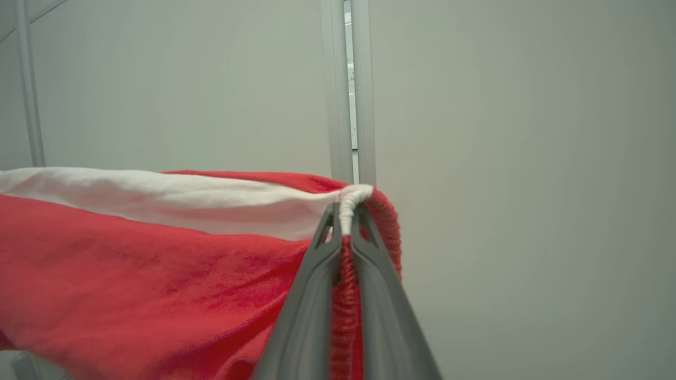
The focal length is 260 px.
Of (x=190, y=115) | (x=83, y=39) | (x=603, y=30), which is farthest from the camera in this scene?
(x=83, y=39)

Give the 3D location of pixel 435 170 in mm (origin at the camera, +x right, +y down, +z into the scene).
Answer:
(159, -29, 420)

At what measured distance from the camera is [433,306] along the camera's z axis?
0.440 meters

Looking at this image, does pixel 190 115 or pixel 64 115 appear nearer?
pixel 190 115

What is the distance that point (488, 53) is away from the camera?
1.243 feet

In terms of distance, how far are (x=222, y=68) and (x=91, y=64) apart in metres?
0.442

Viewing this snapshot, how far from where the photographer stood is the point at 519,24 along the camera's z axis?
0.363 m

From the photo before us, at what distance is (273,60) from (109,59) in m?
0.490

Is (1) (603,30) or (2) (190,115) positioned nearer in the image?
(1) (603,30)

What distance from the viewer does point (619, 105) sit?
333mm

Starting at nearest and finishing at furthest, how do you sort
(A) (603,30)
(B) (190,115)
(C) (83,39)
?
(A) (603,30) → (B) (190,115) → (C) (83,39)

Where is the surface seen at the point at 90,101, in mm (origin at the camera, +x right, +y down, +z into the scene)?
(-665, -234, 668)

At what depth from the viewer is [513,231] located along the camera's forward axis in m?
0.391

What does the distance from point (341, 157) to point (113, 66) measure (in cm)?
65.1

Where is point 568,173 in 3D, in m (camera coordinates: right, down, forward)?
(0.330, -0.021, 0.362)

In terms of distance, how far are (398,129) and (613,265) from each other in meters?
0.367

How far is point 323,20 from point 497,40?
0.283m

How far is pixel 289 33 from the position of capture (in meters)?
0.477

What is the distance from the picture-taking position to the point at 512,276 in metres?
0.396

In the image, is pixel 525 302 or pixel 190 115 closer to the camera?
pixel 525 302

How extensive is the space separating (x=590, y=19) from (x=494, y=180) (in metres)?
0.251

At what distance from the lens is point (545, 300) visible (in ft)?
1.256

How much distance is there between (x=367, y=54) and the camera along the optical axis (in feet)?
1.434
